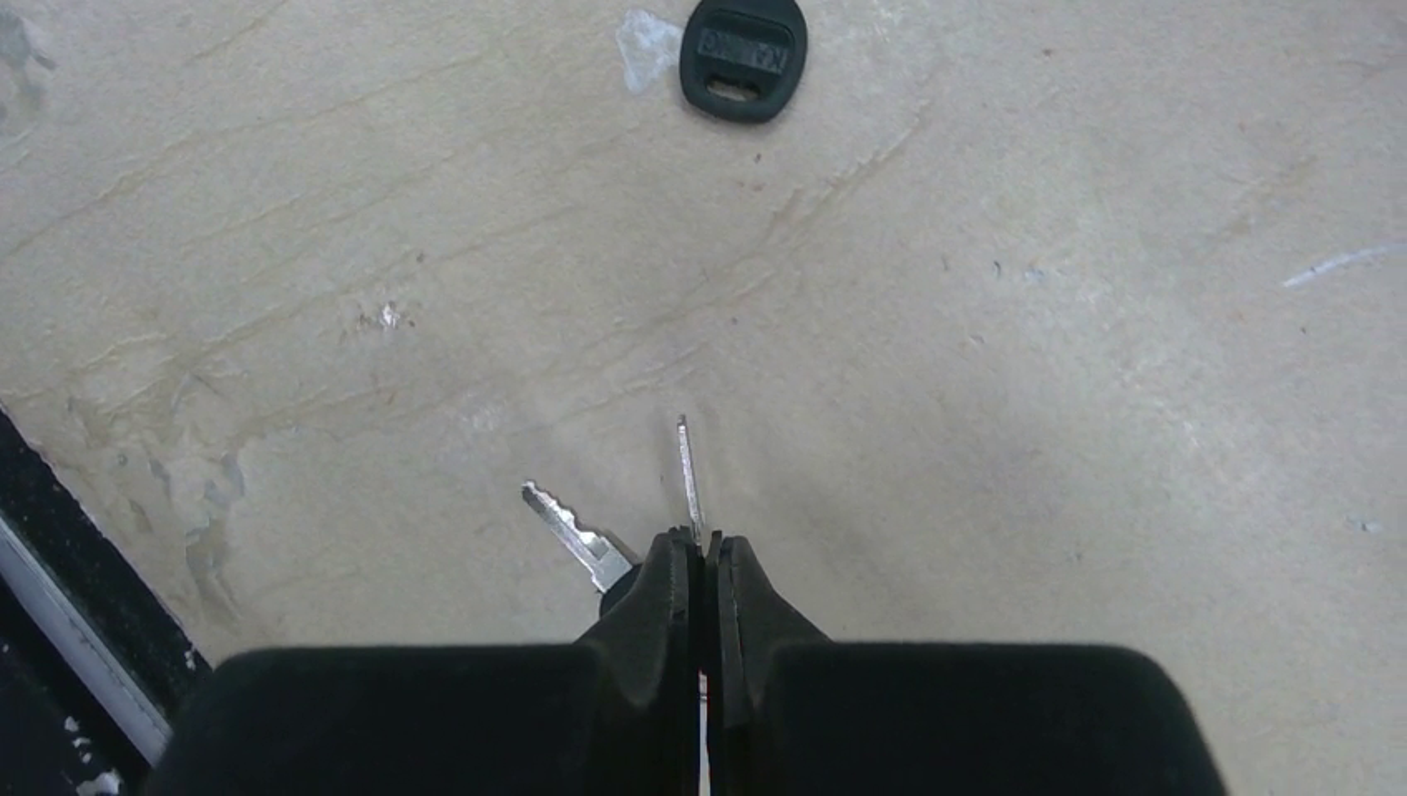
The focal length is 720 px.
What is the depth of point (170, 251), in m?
0.172
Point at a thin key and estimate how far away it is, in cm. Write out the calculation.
Position in the image: (593, 548)
Edges: (531, 482), (618, 579)
Apparent size = sqrt((618 - 531)^2 + (579 - 482)^2) = 130 px
Actual size ≈ 3.1 cm
Depth = focal length * actual size / apparent size = 720 * 3.1 / 130 = 17.2 cm
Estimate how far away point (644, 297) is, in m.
0.164
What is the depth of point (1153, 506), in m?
0.159
